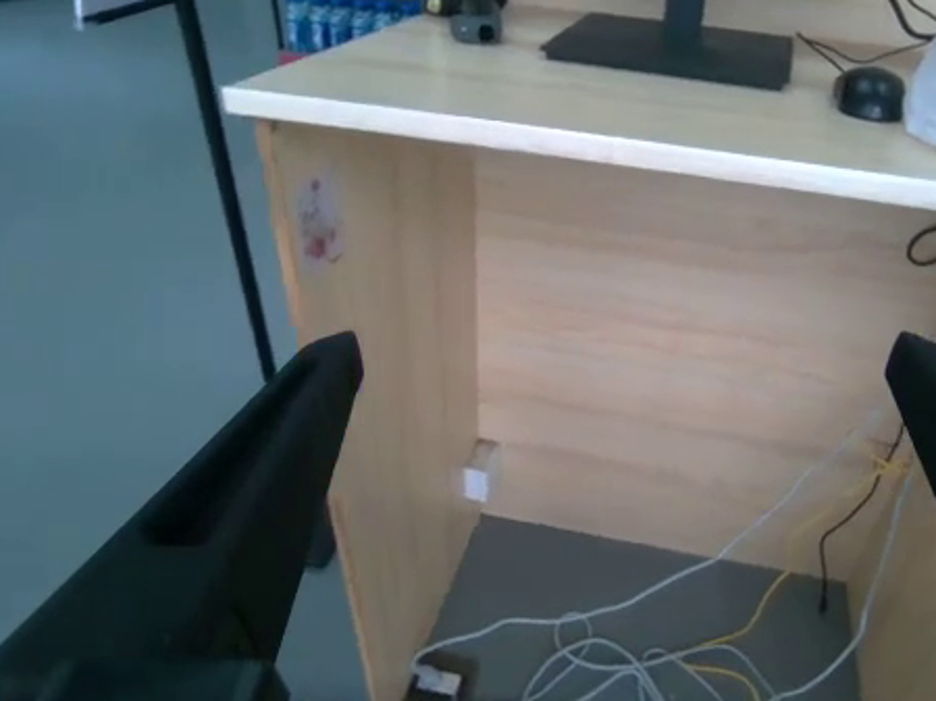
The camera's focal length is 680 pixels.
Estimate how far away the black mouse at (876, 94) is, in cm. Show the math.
True span ≈ 5.1 cm
Edge pixels: (835, 94), (903, 94)
Span in pixels = 903 − 835 = 68 px
Depth = focal length × true span ÷ span in pixels = 680 × 5.1 ÷ 68 = 51.0 cm
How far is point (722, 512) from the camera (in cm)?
122.8
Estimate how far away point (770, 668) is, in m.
1.144
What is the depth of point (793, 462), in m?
1.135
